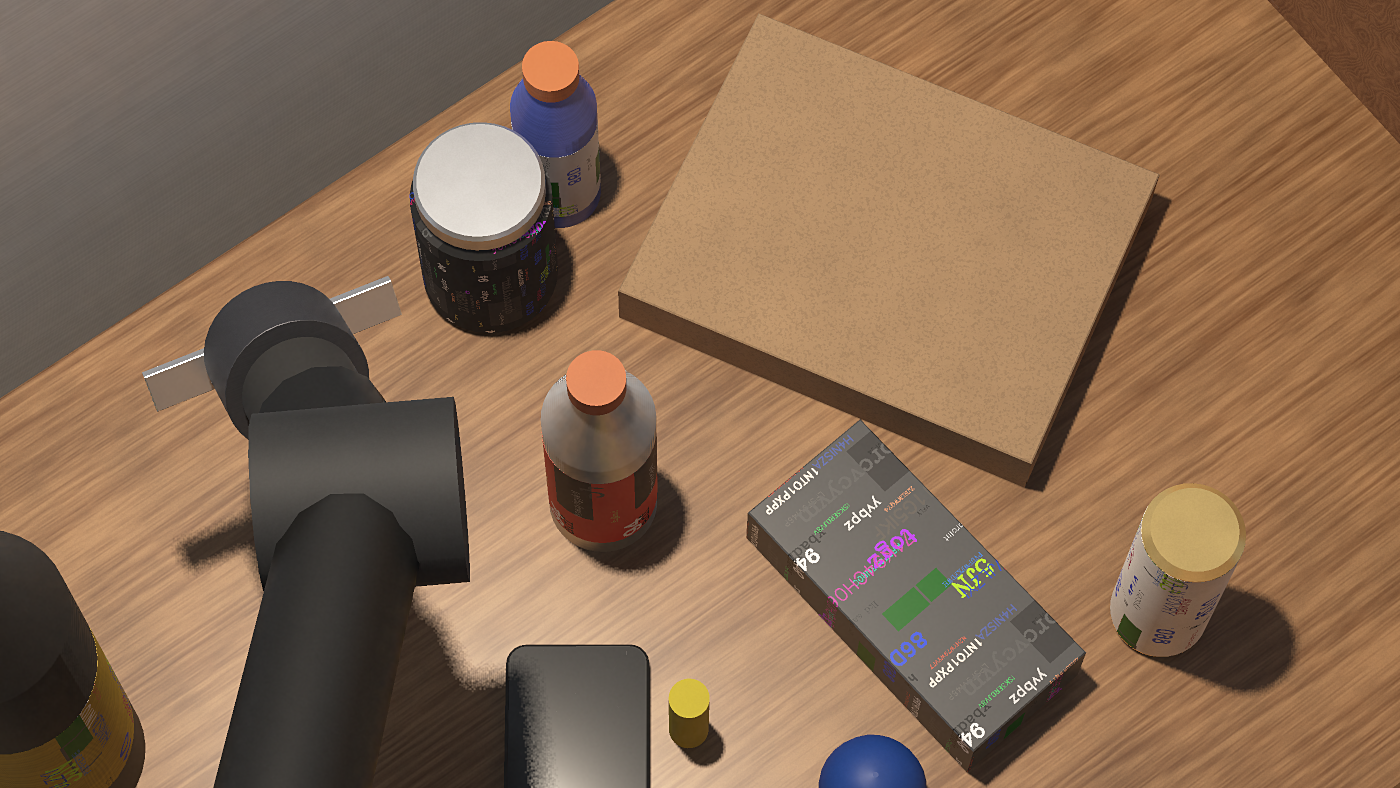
Q1. Give the depth of pixel [846, 353] relative to the camera.
A1. 5.8 feet.

Q2. What depth would a depth sensor at the camera report for the can at pixel [1177, 569]?
A2. 5.3 feet.

Q3. Can you tell how far pixel [265, 616] is from the camera?
A3. 4.5 feet.

Q4. Depth reading at the box at pixel [888, 248]?
A4. 5.9 feet.

Q5. Compute the depth of pixel [376, 366] in camera coordinates.
A5. 5.9 feet.

Q6. The jar at pixel [484, 227] — depth?
A6. 5.6 feet.

